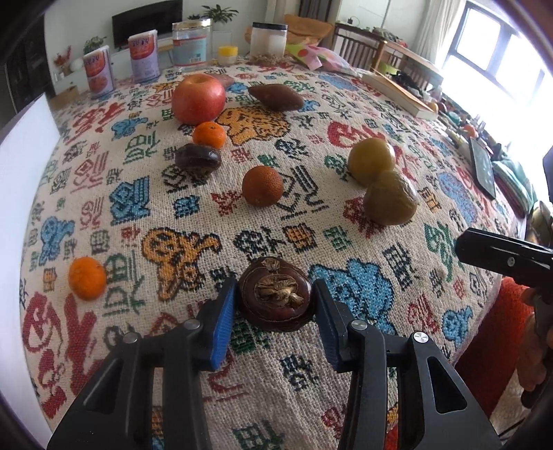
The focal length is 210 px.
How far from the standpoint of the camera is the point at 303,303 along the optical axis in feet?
0.33

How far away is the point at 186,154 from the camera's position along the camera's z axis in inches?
6.07

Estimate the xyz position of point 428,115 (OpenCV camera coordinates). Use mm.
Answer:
(395, -291, 382)

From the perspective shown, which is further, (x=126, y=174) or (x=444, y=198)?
(x=444, y=198)

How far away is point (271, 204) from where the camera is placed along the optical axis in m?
0.16

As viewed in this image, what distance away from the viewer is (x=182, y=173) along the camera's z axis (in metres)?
0.18

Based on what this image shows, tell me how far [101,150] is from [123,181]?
0.09 m

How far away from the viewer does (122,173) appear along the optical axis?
0.17m

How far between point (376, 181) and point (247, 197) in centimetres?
10.3

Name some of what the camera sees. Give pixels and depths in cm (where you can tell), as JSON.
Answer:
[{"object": "small tangerine", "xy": [209, 134], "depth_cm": 18.2}, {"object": "yellow-lidded cup", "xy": [228, 55], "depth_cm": 35.6}, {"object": "dark shrivelled fruit", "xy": [198, 158], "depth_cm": 15.5}, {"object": "red apple", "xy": [199, 99], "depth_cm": 19.0}, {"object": "orange", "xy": [87, 278]}, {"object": "patterned tablecloth", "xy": [311, 381], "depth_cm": 10.5}]

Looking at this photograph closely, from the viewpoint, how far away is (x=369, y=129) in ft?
0.91

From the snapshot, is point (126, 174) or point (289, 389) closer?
point (289, 389)

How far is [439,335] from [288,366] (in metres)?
0.13

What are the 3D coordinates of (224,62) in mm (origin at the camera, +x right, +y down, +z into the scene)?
(-113, -381, 368)

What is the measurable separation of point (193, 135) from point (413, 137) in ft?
1.17

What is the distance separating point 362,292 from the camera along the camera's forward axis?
0.14 meters

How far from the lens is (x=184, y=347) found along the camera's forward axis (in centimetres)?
6.0

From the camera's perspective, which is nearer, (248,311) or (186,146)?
(248,311)
